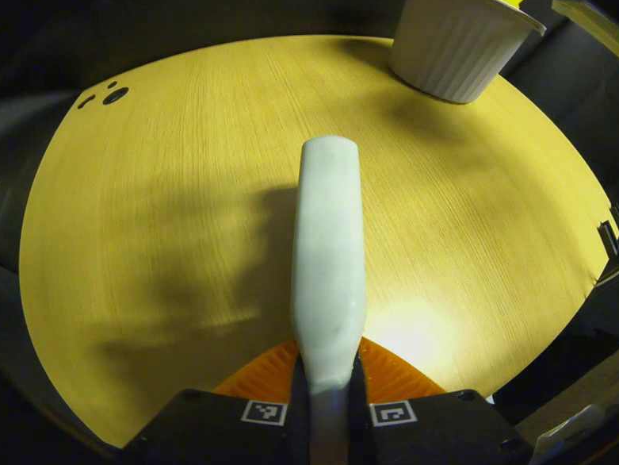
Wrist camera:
depth order the broom at pixel [329, 251] vs the wooden desktop at pixel [150, 236] - farther: The wooden desktop
estimated 3D distance, the broom at pixel [329, 251] to the wooden desktop at pixel [150, 236]: 6.5 inches
the surface at [540, 223] depth: 9.2 inches
depth at the surface at [268, 211]: 8.4 inches
camera depth of the surface at [348, 405]: 3.4 inches
